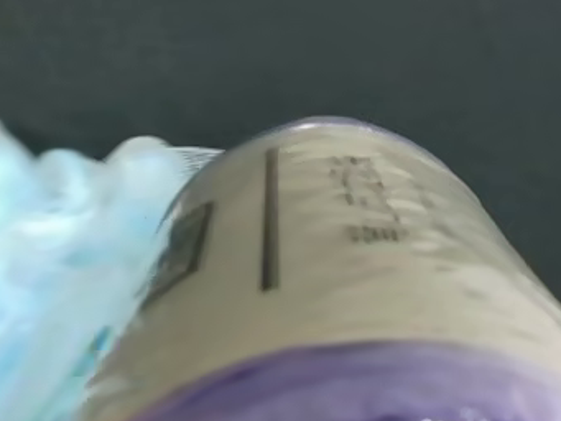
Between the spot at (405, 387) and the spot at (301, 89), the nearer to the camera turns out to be the spot at (405, 387).
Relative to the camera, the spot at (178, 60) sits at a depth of 15 in.
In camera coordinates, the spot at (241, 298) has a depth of 3 in.
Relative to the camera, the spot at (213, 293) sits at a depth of 4 in.
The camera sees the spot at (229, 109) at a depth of 16 in.
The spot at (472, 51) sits 19 in from the camera.
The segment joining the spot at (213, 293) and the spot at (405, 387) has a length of 1 in.
